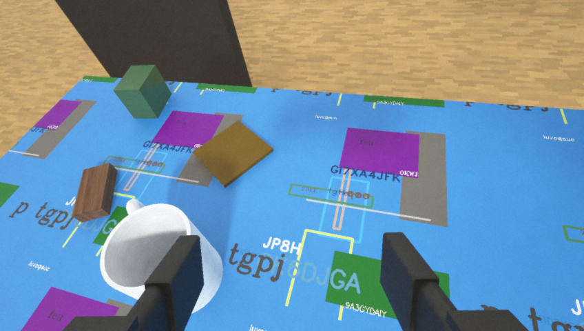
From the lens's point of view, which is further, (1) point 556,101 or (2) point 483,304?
(1) point 556,101

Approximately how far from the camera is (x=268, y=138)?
0.383 metres

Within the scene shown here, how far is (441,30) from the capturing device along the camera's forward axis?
6.342ft

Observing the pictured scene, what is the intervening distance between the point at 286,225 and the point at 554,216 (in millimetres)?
245

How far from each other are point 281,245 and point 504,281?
19.1 cm

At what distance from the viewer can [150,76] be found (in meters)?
0.416

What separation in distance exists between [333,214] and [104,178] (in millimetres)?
268

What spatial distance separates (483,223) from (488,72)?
171.7cm

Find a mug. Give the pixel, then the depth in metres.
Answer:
[149, 246], 0.276 metres

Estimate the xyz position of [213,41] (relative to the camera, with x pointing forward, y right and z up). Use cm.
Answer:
(144.7, -37.4, 58.6)

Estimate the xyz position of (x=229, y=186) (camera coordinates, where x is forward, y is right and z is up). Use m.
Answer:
(0.346, -0.071, -0.024)

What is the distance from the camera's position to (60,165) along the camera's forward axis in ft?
1.323

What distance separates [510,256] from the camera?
261 mm

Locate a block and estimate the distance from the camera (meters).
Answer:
[95,193], 0.345 meters

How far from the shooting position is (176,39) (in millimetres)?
1494

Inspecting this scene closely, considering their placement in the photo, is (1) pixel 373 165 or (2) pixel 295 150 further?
(2) pixel 295 150

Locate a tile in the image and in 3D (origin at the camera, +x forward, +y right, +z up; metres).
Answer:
[232,153], at (0.369, -0.072, 0.015)

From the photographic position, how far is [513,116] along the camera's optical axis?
1.151ft

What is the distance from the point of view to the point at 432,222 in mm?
288
